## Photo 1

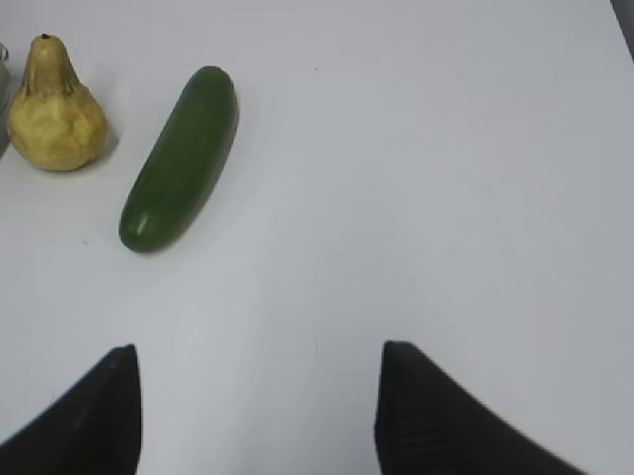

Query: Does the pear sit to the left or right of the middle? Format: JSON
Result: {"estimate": "left"}
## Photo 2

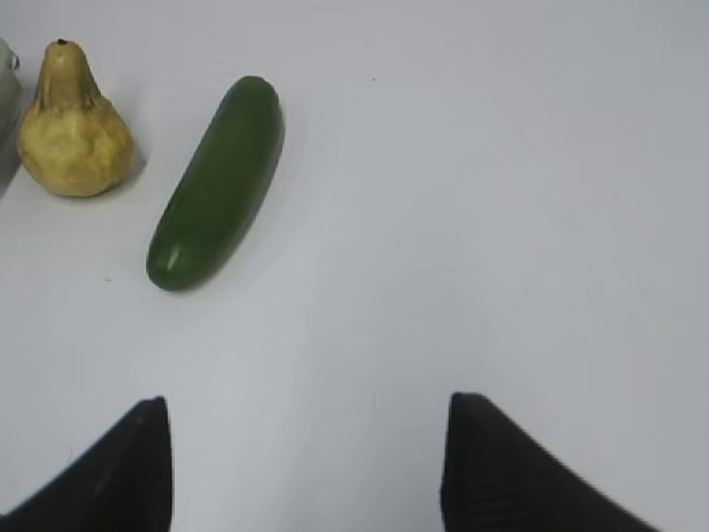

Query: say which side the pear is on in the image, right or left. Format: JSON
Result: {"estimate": "left"}
